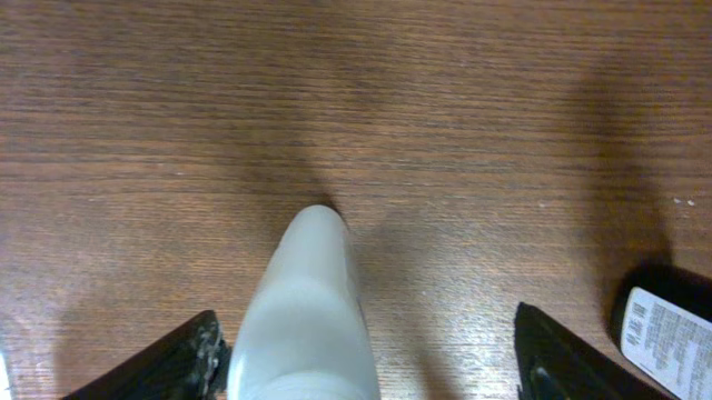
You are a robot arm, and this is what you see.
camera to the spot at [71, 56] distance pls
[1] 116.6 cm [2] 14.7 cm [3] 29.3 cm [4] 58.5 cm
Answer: 2
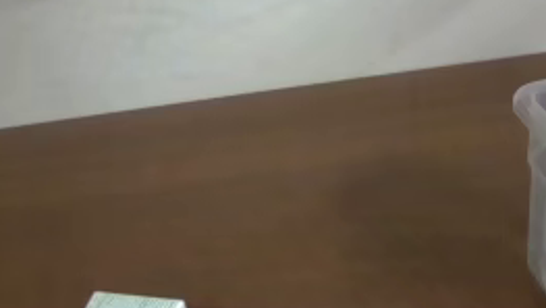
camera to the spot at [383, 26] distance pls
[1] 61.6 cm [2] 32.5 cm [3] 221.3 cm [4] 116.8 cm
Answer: 1
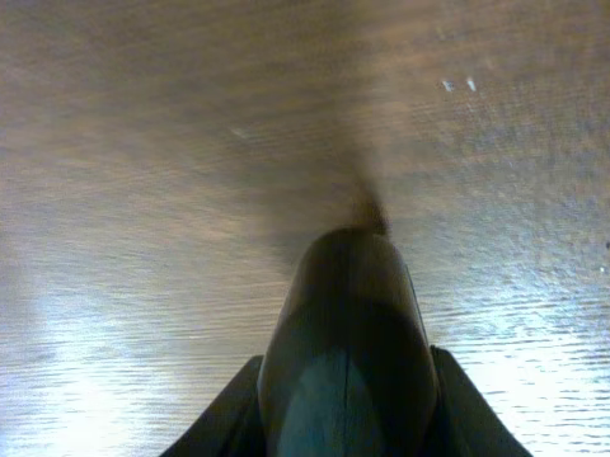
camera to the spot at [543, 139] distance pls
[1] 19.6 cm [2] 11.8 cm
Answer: 2
